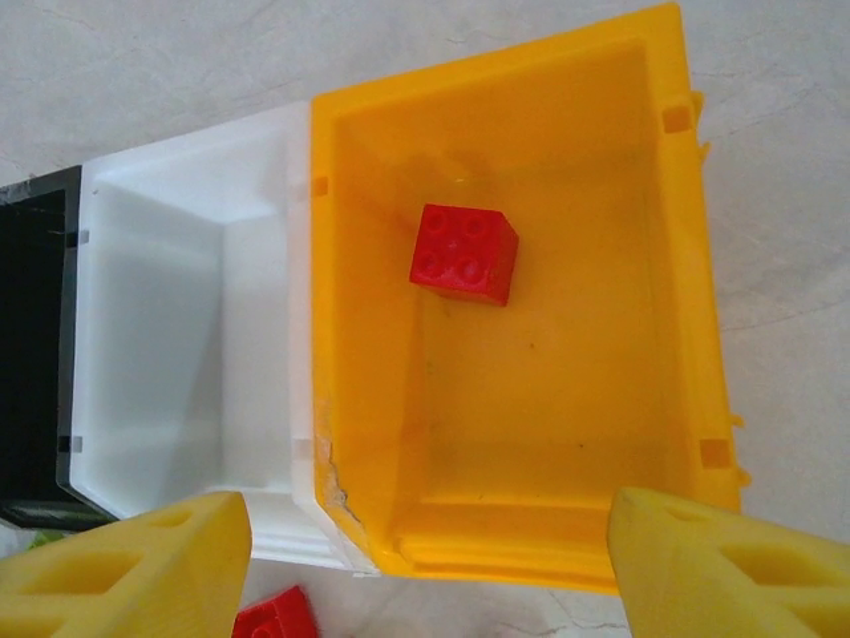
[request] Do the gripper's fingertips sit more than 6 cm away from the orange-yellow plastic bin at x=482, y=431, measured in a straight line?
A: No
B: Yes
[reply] B
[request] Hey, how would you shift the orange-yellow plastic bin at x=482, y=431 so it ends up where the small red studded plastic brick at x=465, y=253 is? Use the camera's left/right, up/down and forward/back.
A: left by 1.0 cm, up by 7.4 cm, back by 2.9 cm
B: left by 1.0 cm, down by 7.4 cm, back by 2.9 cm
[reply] A
